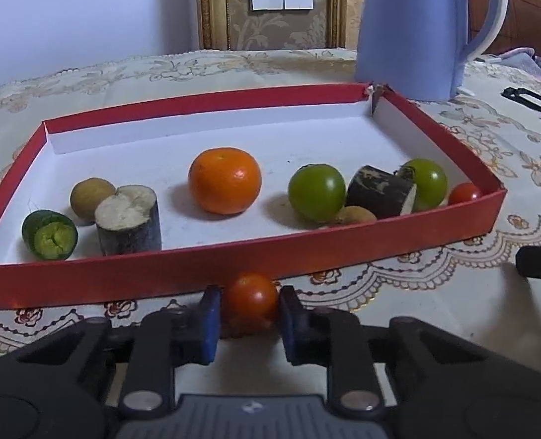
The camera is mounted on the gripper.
what depth is pixel x=535, y=11 at
Round it.
Answer:
45 inches
I'm trying to figure out if pixel x=177, y=159 or the small red tomato seen at x=251, y=296 is closer to the camera. Which?
Answer:
The small red tomato seen at x=251, y=296
Is the camera closer to pixel x=337, y=333 than to pixel x=225, y=337? Answer yes or no.
Answer:
Yes
Tell me if the red tray seen at x=213, y=269 is beyond 10 inches from the camera. Answer yes or no.
Answer:
No
Estimate the true distance between the red tray seen at x=213, y=269 and pixel x=337, y=333. Round it.
Answer:
3 inches
